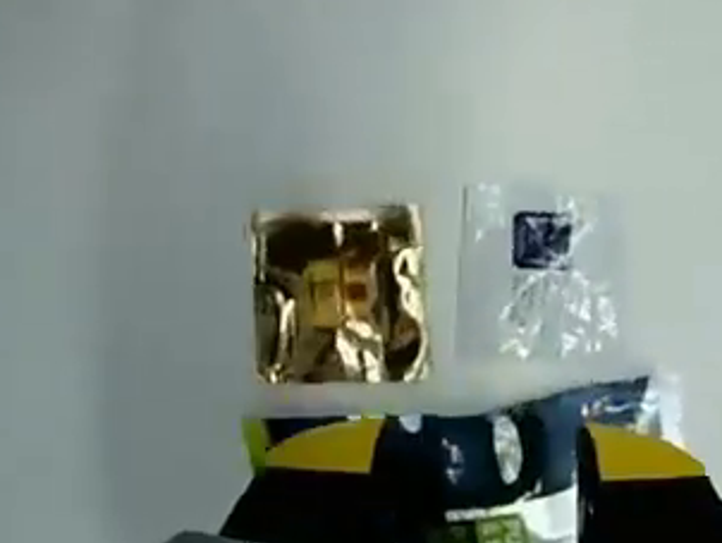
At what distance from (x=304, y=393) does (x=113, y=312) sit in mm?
85

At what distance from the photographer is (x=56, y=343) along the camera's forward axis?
0.190 meters

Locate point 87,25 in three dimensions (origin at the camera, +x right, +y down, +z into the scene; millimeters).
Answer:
(-152, -118, 215)

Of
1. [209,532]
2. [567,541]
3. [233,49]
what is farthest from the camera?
[233,49]

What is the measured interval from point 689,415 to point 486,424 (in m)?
0.081

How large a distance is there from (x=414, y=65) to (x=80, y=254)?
0.536 ft

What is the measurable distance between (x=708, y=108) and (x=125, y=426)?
0.282 metres

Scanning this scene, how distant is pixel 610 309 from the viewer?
16.9 centimetres

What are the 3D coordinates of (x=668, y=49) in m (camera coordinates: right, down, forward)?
(0.137, -0.100, 0.182)

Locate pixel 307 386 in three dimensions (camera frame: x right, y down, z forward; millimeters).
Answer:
(-20, 41, 177)

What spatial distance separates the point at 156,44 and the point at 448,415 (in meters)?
0.202

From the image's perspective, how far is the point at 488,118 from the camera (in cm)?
18.5

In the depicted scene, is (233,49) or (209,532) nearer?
(209,532)

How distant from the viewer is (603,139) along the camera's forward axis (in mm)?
179

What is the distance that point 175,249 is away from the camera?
0.190 metres

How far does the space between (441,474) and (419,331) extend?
0.051m

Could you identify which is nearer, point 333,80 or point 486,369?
point 486,369

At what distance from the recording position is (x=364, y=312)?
0.178 meters

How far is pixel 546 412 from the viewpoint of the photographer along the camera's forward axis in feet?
0.527

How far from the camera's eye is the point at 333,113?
19.2cm

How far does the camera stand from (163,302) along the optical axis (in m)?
0.188

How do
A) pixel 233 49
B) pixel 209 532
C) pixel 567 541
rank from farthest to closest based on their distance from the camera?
1. pixel 233 49
2. pixel 209 532
3. pixel 567 541
